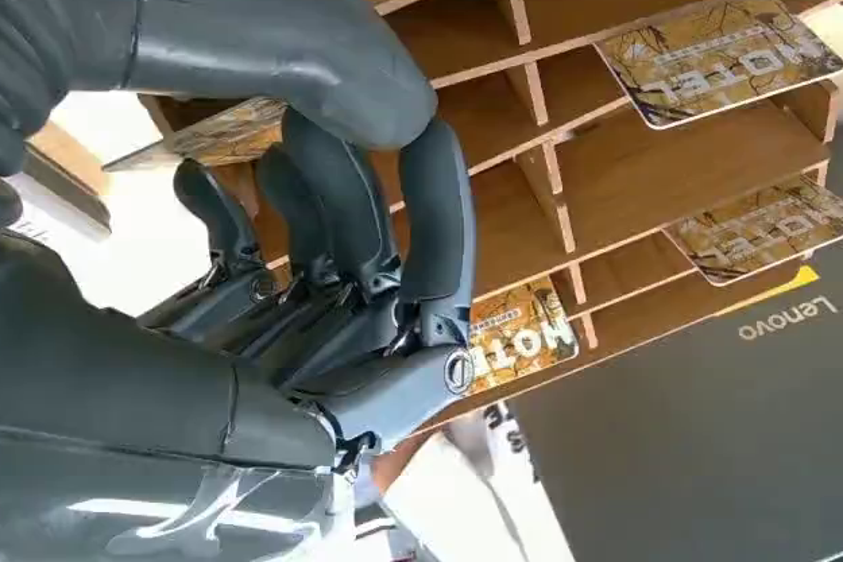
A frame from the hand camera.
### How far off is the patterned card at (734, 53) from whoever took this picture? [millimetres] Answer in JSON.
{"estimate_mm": 156}

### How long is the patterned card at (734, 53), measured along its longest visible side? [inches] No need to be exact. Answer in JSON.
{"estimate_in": 2}

